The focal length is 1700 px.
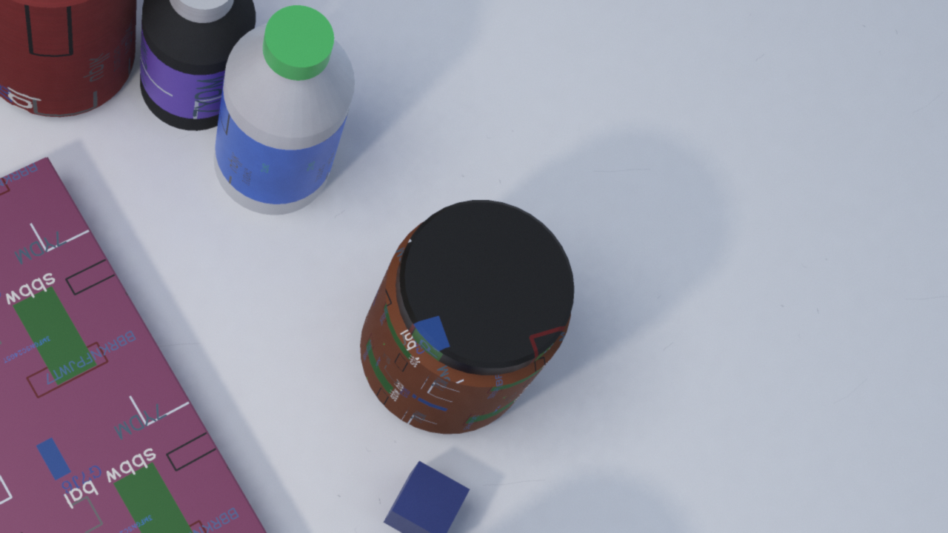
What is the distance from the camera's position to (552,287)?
2.452 feet

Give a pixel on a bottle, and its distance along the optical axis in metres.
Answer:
(282,112), 0.754 metres

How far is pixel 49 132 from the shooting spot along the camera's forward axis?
843mm

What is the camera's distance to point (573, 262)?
2.871 feet

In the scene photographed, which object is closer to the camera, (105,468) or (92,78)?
(105,468)

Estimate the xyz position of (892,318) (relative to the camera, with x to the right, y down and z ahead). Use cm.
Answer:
(22.2, 2.8, 90.1)

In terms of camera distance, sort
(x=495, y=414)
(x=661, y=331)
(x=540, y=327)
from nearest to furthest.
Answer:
(x=540, y=327)
(x=495, y=414)
(x=661, y=331)

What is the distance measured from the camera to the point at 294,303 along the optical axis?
838 mm

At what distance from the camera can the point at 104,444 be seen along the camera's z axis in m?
0.767

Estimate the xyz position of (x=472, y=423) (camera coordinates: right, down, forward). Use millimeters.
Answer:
(-1, 75, 811)

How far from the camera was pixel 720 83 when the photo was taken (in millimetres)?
928

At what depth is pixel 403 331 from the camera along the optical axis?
0.745m

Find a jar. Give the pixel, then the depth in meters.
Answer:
[466, 316], 0.735 meters

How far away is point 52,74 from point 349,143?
157 mm

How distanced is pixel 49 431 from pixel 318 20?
0.724ft

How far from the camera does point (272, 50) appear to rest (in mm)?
729

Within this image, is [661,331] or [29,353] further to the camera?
[661,331]

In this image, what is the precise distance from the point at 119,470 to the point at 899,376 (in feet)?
1.325

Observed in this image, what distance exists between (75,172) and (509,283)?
0.239 m
